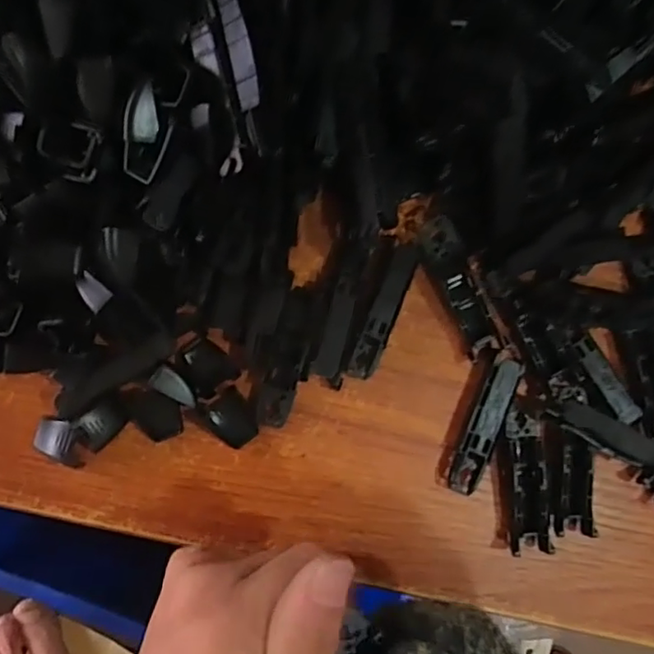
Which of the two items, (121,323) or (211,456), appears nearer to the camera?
(121,323)

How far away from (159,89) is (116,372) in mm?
106

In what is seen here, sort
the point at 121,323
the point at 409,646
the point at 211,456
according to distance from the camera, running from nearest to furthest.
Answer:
the point at 409,646
the point at 121,323
the point at 211,456

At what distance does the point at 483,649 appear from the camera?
19.0 cm

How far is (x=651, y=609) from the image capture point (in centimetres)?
26.3

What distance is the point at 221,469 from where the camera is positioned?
0.25m

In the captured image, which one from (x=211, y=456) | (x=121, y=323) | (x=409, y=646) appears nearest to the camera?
(x=409, y=646)

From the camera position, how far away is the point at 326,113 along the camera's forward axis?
22.7cm

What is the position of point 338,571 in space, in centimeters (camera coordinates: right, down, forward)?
(0.3, 7.1, 16.8)

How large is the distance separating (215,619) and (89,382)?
10.6 cm

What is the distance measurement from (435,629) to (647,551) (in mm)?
135

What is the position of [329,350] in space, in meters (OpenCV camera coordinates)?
(0.001, 0.010, 0.248)

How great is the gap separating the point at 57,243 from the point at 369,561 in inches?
7.10

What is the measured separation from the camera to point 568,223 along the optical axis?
0.25 metres

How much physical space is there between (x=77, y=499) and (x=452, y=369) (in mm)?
169

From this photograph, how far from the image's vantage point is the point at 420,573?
253 mm

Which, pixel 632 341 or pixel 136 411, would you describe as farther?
pixel 632 341

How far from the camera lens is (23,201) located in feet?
0.69

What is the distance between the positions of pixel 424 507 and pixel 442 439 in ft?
0.10

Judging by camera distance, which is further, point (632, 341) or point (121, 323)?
point (632, 341)

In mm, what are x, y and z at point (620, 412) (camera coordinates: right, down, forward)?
(132, 39, 259)

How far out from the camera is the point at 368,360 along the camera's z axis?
0.25 meters

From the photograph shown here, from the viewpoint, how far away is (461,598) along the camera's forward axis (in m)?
0.25
